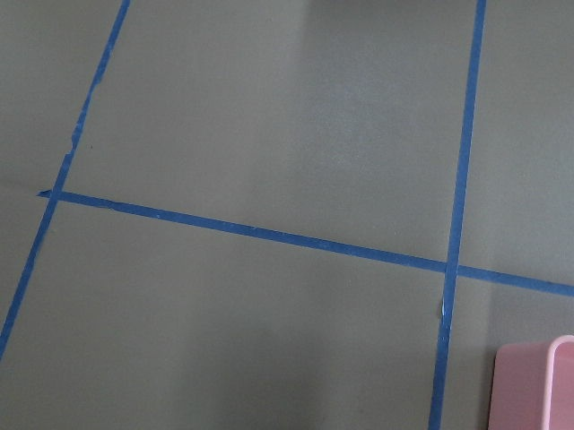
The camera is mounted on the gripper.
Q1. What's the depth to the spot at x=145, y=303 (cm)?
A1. Close to 38.8cm.

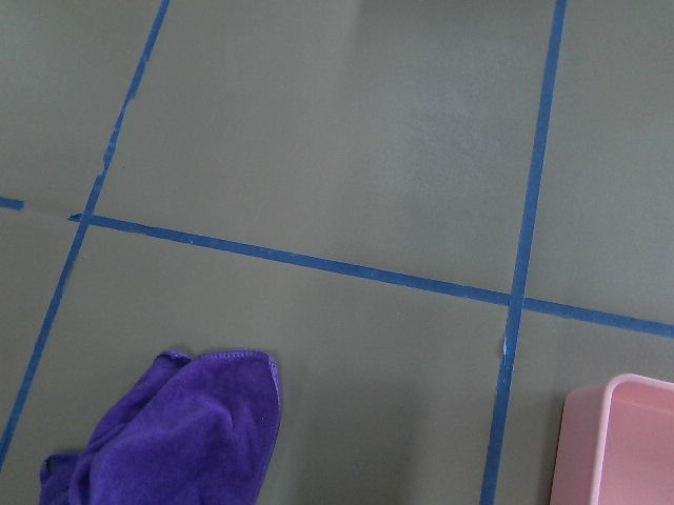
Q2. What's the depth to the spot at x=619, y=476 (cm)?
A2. Close to 34.9cm.

